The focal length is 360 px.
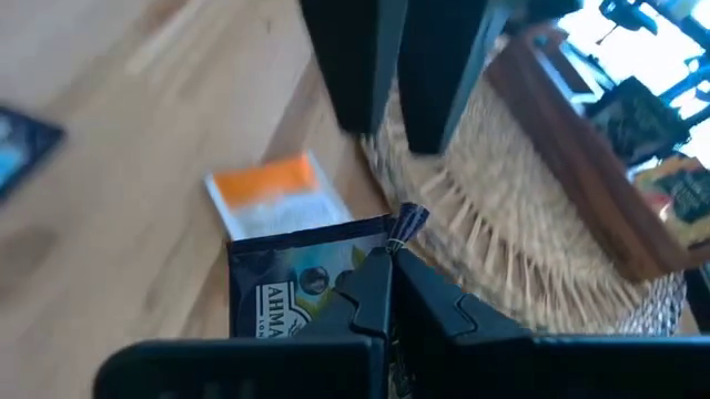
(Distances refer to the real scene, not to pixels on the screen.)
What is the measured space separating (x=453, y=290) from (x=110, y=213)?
0.498ft

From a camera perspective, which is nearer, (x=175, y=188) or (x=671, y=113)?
(x=175, y=188)

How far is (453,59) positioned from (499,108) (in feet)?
0.87

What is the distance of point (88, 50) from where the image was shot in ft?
0.62

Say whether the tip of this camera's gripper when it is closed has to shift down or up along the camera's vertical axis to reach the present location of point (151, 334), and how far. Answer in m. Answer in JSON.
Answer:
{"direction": "down", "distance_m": 0.034}

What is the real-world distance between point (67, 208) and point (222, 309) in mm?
77

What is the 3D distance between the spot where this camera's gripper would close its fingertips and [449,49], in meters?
0.07

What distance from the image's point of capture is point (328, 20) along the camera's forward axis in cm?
8.7

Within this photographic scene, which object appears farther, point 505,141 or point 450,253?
point 505,141

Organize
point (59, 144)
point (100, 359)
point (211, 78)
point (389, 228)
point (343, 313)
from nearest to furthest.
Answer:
point (343, 313) → point (389, 228) → point (100, 359) → point (59, 144) → point (211, 78)

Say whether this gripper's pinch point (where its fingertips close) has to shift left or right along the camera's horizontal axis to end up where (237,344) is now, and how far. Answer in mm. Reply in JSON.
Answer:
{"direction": "left", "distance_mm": 22}

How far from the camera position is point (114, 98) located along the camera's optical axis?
0.597ft

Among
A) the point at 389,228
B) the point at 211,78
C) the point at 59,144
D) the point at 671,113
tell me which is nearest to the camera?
the point at 389,228

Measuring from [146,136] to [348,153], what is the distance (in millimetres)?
115

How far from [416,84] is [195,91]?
14.6 cm

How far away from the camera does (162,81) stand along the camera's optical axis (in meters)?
0.20

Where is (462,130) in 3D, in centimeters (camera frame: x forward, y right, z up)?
(30.1, 8.4, 5.9)

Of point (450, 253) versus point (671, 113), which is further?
point (671, 113)

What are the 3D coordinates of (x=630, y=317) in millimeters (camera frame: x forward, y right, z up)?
(277, 210, -91)

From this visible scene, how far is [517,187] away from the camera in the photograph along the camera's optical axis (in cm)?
29.5

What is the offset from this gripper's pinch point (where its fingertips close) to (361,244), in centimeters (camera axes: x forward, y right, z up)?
(0.2, -1.1, 0.5)

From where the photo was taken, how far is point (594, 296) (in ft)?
0.89

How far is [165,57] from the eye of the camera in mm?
209

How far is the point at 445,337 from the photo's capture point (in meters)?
0.06

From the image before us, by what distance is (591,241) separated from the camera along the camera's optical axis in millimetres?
306

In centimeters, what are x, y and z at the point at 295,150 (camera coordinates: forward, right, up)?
(21.8, -4.0, 3.1)

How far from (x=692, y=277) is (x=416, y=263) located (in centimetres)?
39.8
